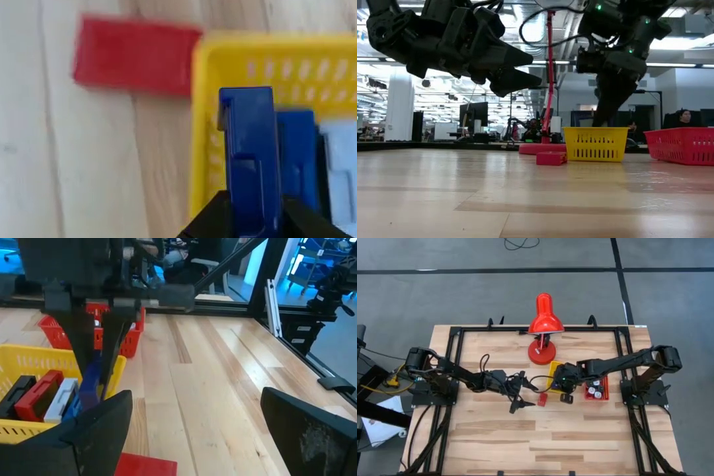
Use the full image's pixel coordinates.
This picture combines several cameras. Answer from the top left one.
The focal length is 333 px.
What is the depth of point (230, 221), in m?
0.08
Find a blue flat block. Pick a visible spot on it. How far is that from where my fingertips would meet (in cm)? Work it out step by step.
Where the fingertips would meet: at (256, 207), depth ≈ 10.9 cm
Blue flat block: at (248, 139), depth ≈ 9.3 cm
Ahead = object depth - fingertip depth = 9.3 - 10.9 = -1.6 cm
Right of the fingertips ≈ -0.4 cm
Down from the fingertips ≈ -2.2 cm
Straight-line distance = sqrt(ahead^2 + right^2 + down^2) = sqrt((-1.6)^2 + (-0.4)^2 + (-2.2)^2) = 2.7 cm
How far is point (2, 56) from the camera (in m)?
0.18
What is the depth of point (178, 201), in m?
0.17
